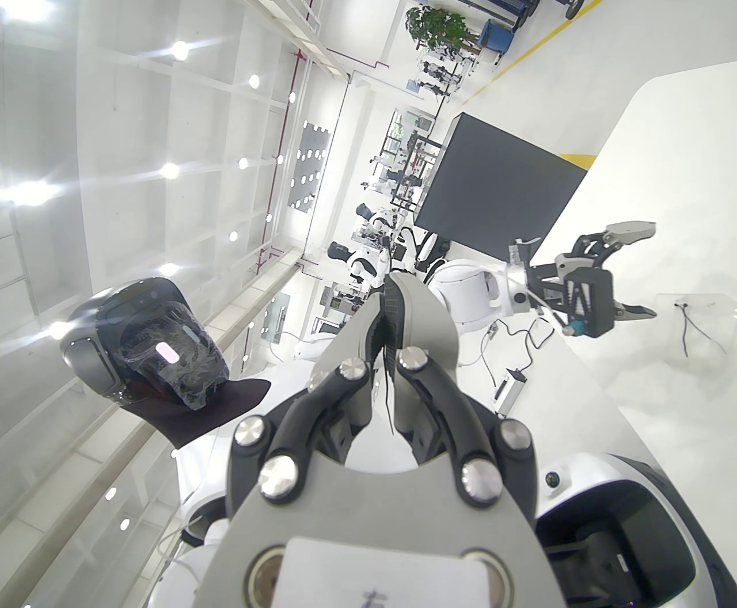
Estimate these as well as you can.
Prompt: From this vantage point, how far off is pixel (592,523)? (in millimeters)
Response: 740 millimeters

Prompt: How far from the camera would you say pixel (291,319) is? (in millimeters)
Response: 6829 millimeters

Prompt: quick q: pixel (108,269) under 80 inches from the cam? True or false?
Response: false

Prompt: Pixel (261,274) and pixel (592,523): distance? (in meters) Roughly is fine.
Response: 7.01 meters

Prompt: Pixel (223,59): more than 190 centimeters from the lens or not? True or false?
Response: true

